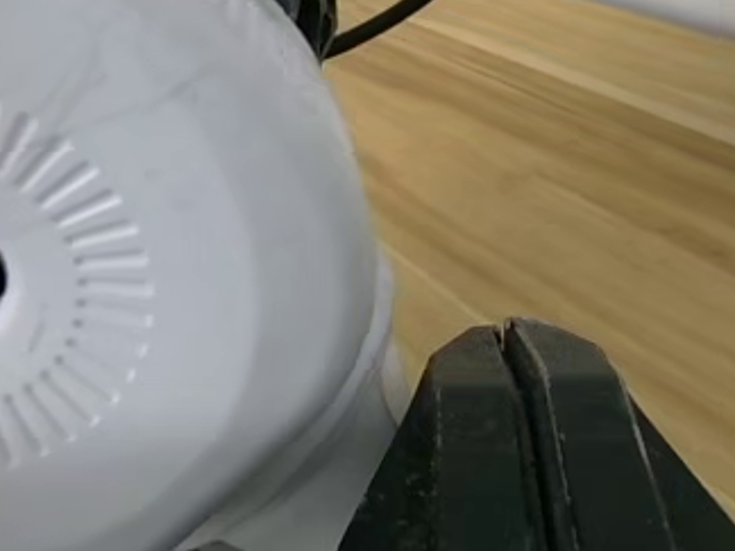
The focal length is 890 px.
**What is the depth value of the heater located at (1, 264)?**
Roughly 66mm.

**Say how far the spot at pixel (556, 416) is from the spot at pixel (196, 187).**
Roughly 33mm.

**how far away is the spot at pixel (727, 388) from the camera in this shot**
Roughly 351mm.

